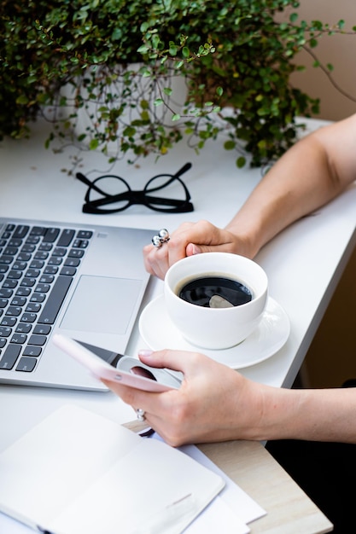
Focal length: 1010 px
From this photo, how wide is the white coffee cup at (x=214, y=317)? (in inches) Probably around 4.1 inches.
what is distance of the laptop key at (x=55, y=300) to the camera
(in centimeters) 114.2 centimeters.
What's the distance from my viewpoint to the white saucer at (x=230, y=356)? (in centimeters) Looks like 104.4 centimeters.
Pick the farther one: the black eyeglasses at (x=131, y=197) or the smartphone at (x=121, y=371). It's the black eyeglasses.
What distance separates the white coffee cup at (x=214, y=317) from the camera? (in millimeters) 1003 millimeters from the camera.
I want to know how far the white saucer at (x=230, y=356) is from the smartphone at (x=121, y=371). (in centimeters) It comes to 18.7 centimeters.
